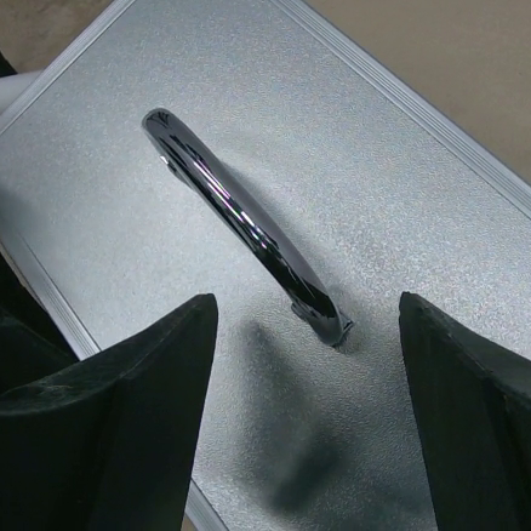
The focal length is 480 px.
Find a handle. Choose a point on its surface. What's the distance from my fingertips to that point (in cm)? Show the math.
Where the fingertips would meet: at (305, 305), depth ≈ 14.9 cm
Handle: at (186, 155), depth ≈ 13.1 cm
Forward = object depth − fingertip depth = 13.1 − 14.9 = -1.8 cm
Right of the fingertips ≈ -3.3 cm
Down from the fingertips ≈ -4.3 cm
Total distance = √(forward² + right² + down²) = √((-1.8)² + (-3.3)² + (-4.3)²) = 5.7 cm
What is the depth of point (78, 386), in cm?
7.7
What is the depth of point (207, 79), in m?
0.185
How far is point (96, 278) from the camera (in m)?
0.178
